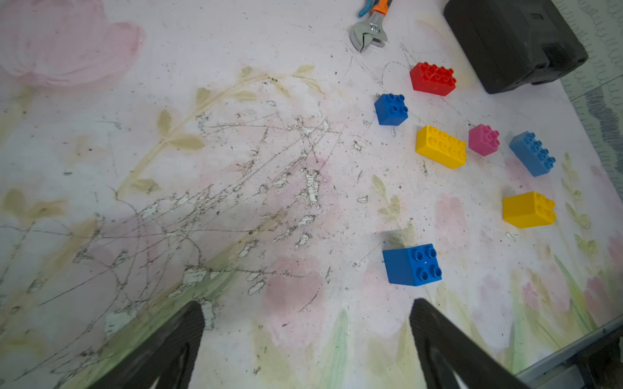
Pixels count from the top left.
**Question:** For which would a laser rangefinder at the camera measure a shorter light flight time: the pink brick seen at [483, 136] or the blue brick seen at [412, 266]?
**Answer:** the blue brick

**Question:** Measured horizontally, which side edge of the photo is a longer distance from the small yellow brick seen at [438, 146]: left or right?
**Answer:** left

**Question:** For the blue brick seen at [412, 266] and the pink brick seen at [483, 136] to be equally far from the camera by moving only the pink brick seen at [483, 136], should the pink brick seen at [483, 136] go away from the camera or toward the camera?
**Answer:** toward the camera

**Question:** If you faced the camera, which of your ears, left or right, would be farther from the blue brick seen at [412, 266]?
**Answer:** right

